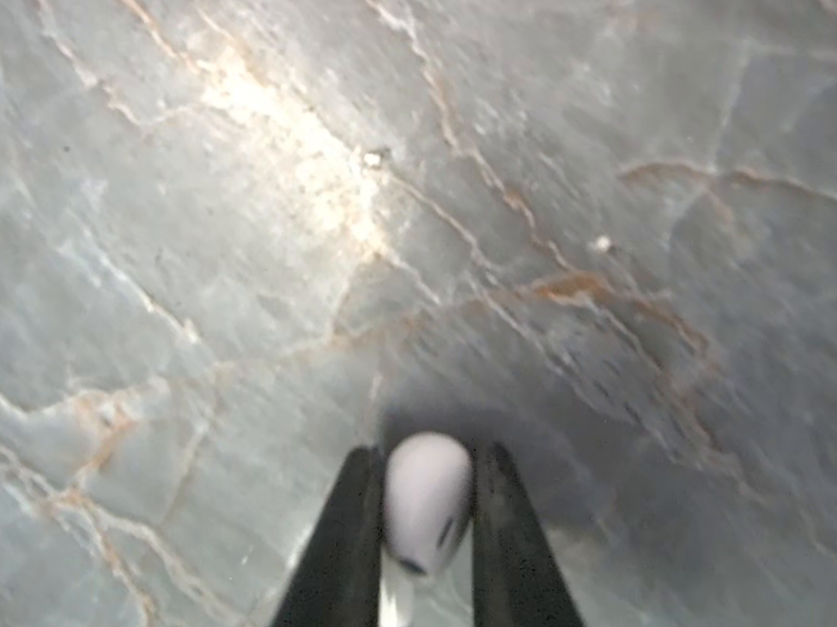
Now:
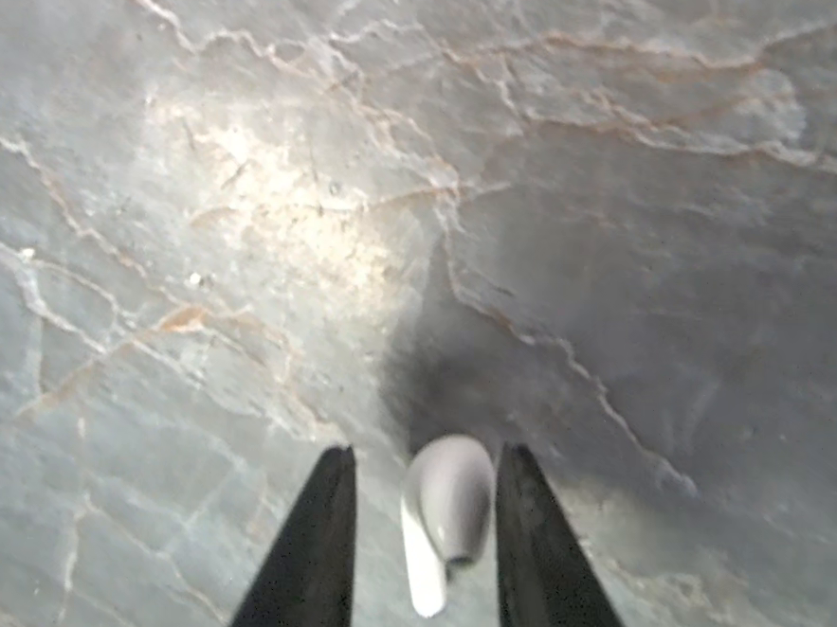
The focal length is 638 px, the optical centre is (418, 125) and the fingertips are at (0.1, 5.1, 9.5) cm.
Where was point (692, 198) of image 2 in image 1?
out of view
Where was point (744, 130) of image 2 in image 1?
out of view
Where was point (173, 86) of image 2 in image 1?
out of view
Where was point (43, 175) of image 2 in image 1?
[427, 68]
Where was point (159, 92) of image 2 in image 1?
[638, 0]
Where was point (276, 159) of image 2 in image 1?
[776, 122]
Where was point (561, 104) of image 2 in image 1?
out of view
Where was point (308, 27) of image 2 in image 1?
out of view
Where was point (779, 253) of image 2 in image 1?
out of view
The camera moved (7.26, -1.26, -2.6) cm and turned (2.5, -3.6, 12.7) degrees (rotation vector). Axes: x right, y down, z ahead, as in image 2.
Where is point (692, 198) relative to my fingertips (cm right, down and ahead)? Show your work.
Same point in image 1: out of view, so can't triangulate
Estimated depth: about 9.1 cm
Right of the camera = (x - centre x) * depth / focal length = (692 - 418) * 9.1 / 638 = 3.9 cm
Down from the camera = (y - centre y) * depth / focal length = (198 - 125) * 9.1 / 638 = 1.0 cm
From the fingertips = (right, down, depth) - fingertips = (3.9, 1.0, 9.1) - (0.1, 5.1, 9.5) = (3.8, -4.1, -0.4) cm
Between the fingers? no
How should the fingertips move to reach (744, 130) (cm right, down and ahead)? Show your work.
Same point in image 1: out of view, so can't triangulate
Estimated depth: about 8.8 cm
Right of the camera = (x - centre x) * depth / focal length = (744 - 418) * 8.8 / 638 = 4.5 cm
Down from the camera = (y - centre y) * depth / focal length = (130 - 125) * 8.8 / 638 = 0.1 cm
From the fingertips = (right, down, depth) - fingertips = (4.5, 0.1, 8.8) - (0.1, 5.1, 9.5) = (4.4, -5.0, -0.7) cm
Between the fingers? no
